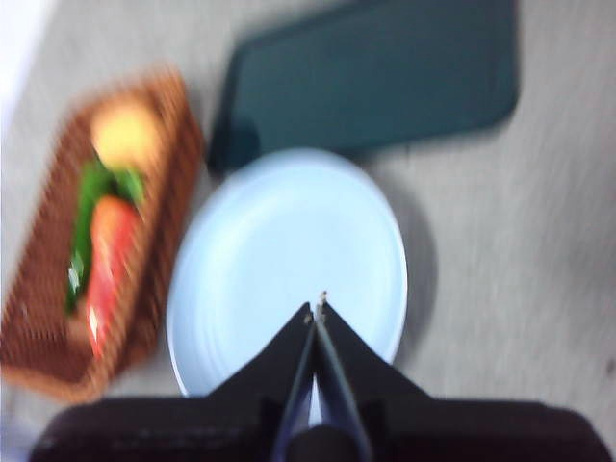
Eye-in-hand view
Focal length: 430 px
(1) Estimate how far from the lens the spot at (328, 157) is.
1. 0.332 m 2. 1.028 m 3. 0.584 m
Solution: 1. 0.332 m
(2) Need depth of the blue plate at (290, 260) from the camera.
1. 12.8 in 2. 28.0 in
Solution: 1. 12.8 in
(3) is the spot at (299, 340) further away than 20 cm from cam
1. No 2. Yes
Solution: 1. No
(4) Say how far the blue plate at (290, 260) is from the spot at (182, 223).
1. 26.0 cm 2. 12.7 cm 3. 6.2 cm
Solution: 2. 12.7 cm
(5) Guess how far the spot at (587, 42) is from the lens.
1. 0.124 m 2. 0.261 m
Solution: 2. 0.261 m
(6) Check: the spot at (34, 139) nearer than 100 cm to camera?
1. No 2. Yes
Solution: 2. Yes
